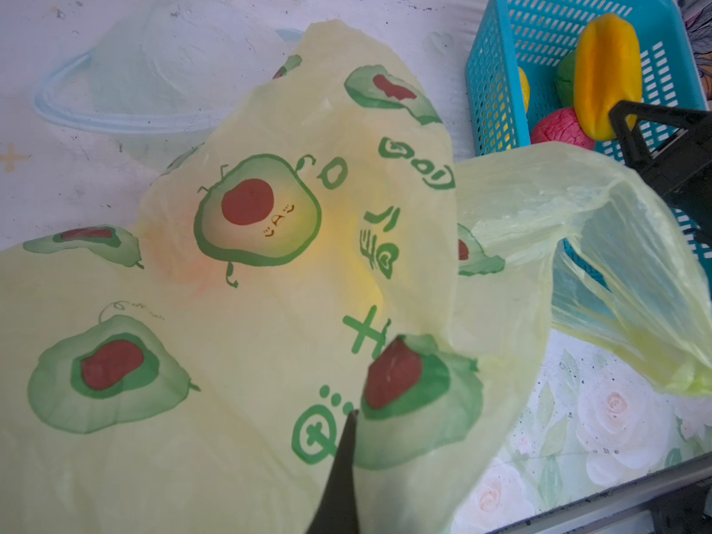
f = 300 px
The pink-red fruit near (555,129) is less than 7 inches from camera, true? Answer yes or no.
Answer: No.
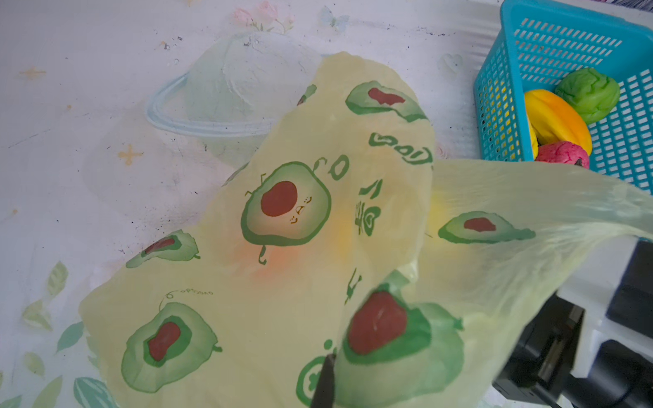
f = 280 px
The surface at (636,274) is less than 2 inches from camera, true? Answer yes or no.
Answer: No.
